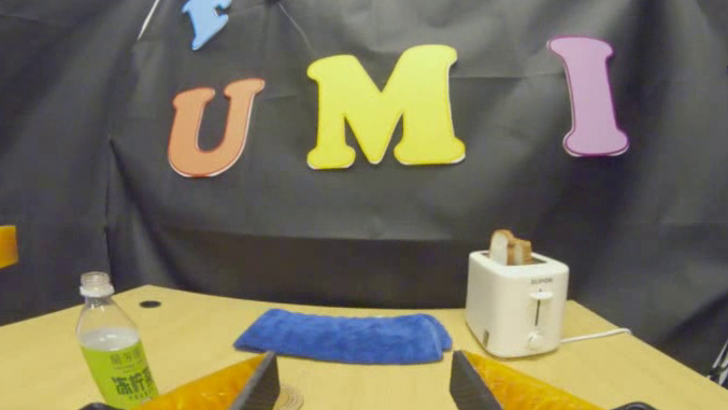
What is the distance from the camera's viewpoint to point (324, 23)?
84.9cm

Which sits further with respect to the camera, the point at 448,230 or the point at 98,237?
the point at 98,237

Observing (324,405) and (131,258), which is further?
(131,258)

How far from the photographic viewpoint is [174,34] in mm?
1001

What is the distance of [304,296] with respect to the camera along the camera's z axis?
868 millimetres

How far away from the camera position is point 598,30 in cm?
61.5

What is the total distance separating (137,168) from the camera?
95.3 cm

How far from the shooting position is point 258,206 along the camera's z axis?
2.856ft

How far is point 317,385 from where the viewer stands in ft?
1.402

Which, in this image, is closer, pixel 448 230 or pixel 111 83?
pixel 448 230

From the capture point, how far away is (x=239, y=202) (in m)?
0.886

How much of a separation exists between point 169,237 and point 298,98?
59.4cm

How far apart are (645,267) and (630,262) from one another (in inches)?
1.77

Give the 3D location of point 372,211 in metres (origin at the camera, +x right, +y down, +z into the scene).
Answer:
(0.020, 0.015, 0.797)

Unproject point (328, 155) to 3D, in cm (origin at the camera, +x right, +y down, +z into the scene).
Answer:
(-8.3, -13.5, 83.1)

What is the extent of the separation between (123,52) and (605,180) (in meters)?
1.545

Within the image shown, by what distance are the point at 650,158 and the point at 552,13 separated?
449mm

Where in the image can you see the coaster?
[285,400]
